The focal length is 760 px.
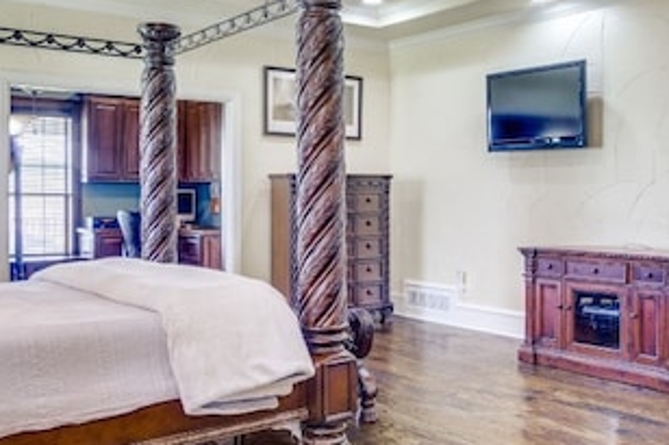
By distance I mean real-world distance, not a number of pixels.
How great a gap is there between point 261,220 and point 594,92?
307 cm

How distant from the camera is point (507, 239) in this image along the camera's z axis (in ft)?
20.6

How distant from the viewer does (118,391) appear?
301cm

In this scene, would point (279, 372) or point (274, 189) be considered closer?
point (279, 372)

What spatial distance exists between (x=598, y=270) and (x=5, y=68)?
14.5 ft

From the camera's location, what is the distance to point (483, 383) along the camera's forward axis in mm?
4713

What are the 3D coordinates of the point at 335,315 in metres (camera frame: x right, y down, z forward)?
(0.01, 0.43, 3.54)

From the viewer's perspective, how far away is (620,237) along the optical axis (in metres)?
5.32

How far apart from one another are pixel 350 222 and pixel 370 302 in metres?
0.73

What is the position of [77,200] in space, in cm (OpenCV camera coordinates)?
(-301, -27, 938)

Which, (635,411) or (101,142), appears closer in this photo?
(635,411)

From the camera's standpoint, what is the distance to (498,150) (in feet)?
20.0

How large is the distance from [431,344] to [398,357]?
0.52m

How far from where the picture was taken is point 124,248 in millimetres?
8901

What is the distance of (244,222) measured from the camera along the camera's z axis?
22.2ft

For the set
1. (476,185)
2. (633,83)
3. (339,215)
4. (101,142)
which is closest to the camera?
(339,215)

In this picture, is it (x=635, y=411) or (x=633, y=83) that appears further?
(x=633, y=83)

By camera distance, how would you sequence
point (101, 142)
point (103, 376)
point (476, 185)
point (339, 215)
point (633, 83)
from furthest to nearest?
point (101, 142) > point (476, 185) > point (633, 83) > point (339, 215) > point (103, 376)

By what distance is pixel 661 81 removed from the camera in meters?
4.99

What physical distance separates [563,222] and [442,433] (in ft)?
8.41

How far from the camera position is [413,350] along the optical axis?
568 cm

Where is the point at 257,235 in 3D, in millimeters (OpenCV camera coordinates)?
(-660, 110, 6829)

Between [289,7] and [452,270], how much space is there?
3.47 meters
